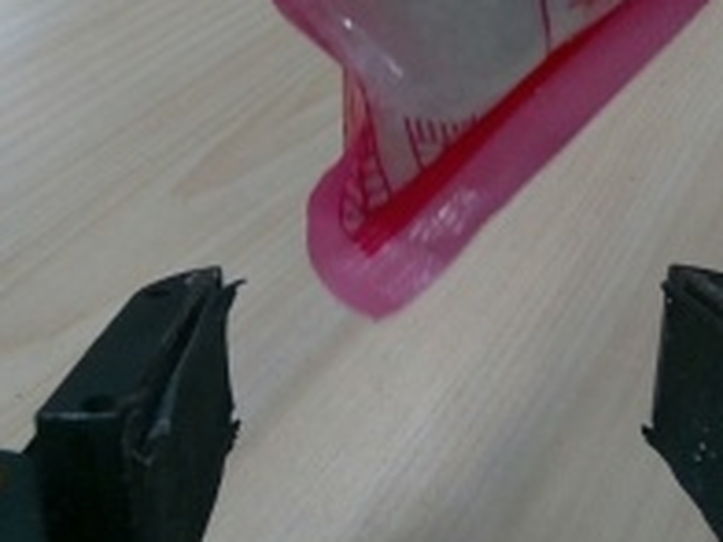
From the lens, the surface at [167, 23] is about 0.287 m away.
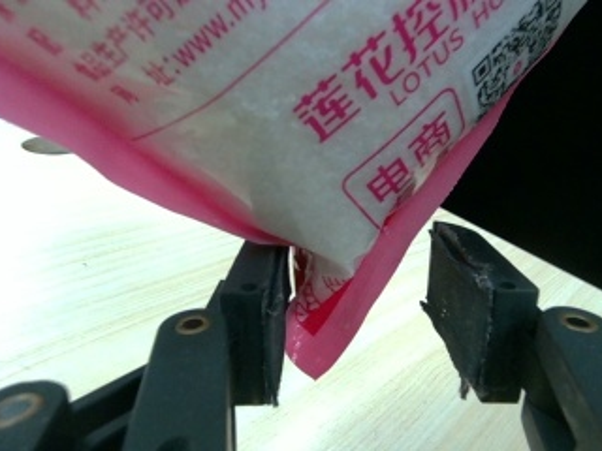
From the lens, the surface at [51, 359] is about 0.174 m away.
